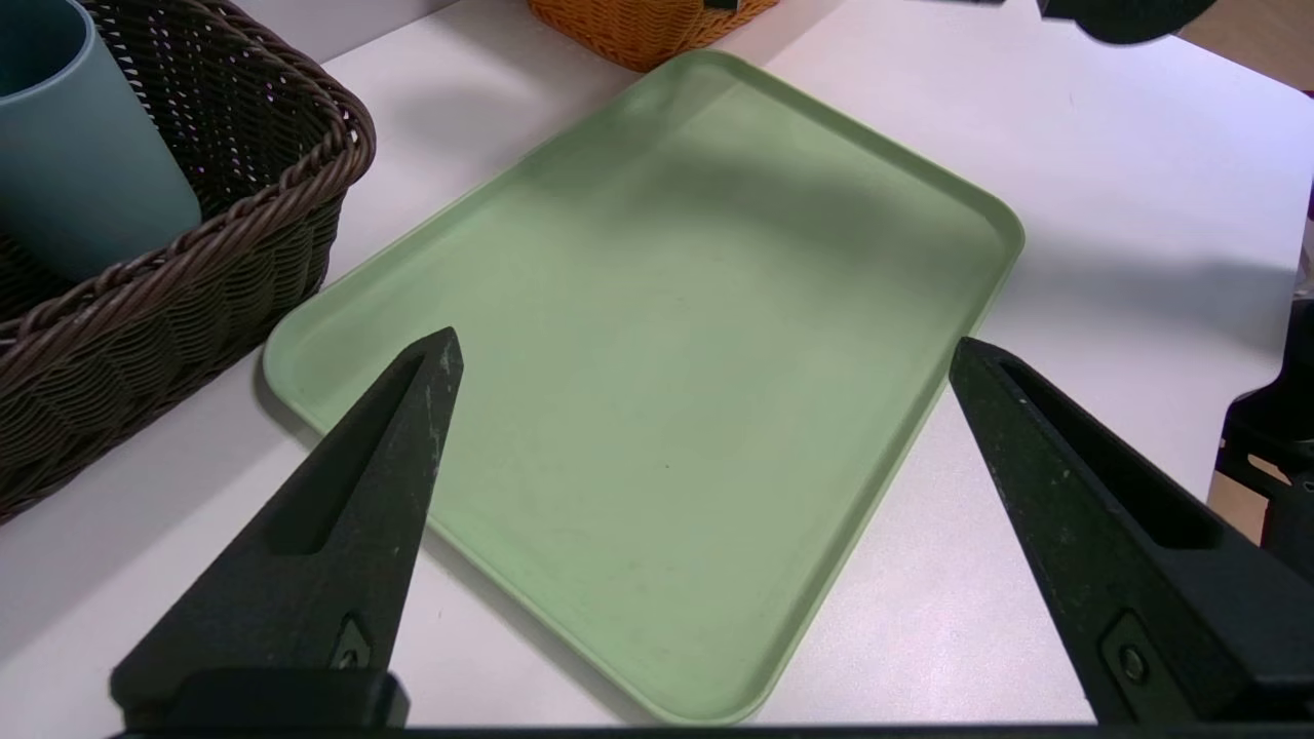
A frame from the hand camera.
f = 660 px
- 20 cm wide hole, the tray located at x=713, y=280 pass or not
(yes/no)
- No
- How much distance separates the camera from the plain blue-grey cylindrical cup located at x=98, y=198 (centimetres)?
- 26 cm
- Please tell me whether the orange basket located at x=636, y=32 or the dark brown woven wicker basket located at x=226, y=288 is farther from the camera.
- The orange basket
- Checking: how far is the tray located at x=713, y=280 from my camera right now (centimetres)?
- 37 cm
